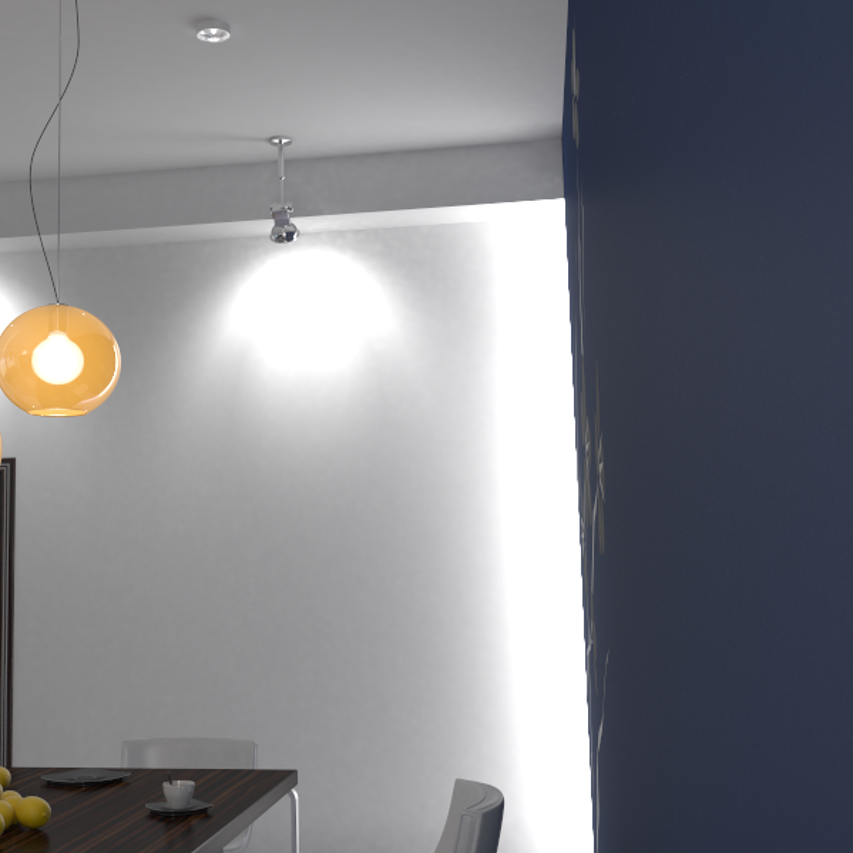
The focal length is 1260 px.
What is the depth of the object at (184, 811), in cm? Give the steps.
Edge pixels: (147, 809), (210, 806)
Real size: about 16.3 cm
Size in pixels = sqrt((210 - 147)^2 + (809 - 806)^2) = 63 px
Distance = focal length * real size / size in pixels = 1260 * 16.3 / 63 = 326.0 cm
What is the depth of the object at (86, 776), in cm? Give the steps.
Edge pixels: (42, 777), (129, 776)
Real size: about 26.2 cm
Size in pixels = sqrt((129 - 42)^2 + (777 - 776)^2) = 87 px
Distance = focal length * real size / size in pixels = 1260 * 26.2 / 87 = 379.4 cm
